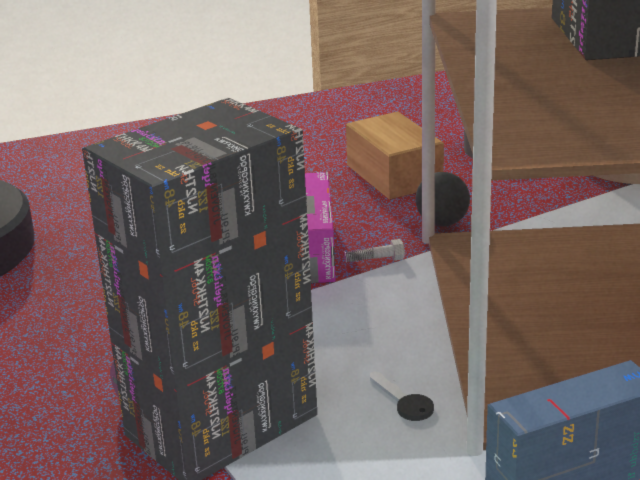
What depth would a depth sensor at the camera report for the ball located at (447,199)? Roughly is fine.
About 86 cm.

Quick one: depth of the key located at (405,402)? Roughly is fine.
About 69 cm.

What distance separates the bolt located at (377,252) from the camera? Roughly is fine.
About 83 cm.

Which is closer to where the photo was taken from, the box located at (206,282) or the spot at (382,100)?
The box located at (206,282).

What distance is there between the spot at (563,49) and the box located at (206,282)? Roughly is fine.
About 27 cm.

